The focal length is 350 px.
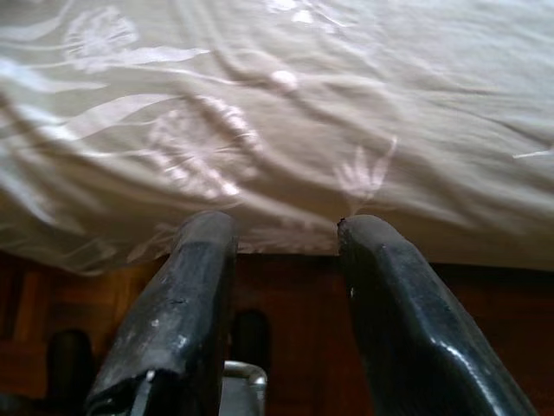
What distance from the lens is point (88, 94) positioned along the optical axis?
0.279 metres

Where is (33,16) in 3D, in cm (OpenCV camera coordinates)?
(-19.8, -15.6, 29.2)

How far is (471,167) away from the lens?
26.6cm

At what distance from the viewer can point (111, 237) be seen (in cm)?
32.3

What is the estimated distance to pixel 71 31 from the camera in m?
0.289

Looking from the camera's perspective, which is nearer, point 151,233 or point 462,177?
point 462,177

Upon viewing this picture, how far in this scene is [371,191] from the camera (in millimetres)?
272

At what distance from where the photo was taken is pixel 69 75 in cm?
28.2

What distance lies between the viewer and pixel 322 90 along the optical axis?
0.899 ft

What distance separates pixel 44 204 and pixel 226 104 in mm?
173

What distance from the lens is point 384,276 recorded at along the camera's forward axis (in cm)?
6.6

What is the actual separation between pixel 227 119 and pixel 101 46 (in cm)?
12.2

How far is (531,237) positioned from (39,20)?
1.467 feet

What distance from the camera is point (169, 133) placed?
0.906ft

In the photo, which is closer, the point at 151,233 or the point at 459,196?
the point at 459,196

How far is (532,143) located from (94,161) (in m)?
0.342

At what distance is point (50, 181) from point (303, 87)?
21.6 cm

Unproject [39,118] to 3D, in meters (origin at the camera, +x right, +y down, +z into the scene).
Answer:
(-0.184, -0.067, 0.276)

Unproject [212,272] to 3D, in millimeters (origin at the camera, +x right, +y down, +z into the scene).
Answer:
(-11, 13, 65)

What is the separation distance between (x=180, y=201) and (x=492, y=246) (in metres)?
0.267
